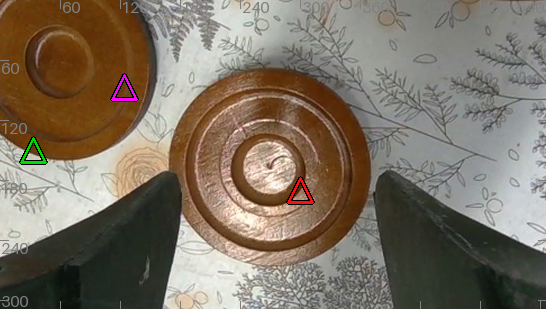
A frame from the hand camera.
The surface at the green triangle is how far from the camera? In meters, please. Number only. 0.280
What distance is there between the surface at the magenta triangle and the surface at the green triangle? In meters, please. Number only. 0.068
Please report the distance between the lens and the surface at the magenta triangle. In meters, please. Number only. 0.265
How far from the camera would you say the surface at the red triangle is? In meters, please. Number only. 0.267
